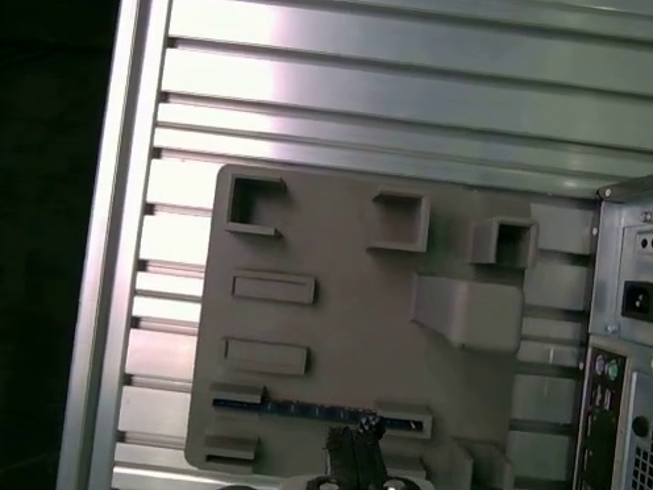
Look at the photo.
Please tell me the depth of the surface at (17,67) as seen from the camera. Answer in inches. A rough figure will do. 45 inches
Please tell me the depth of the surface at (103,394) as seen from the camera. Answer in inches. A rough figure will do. 14 inches
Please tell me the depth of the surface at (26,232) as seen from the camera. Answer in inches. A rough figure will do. 45 inches
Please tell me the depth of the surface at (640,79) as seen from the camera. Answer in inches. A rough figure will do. 15 inches
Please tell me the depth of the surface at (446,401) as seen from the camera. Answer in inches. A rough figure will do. 14 inches
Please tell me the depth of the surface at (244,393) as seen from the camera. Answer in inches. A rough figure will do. 13 inches
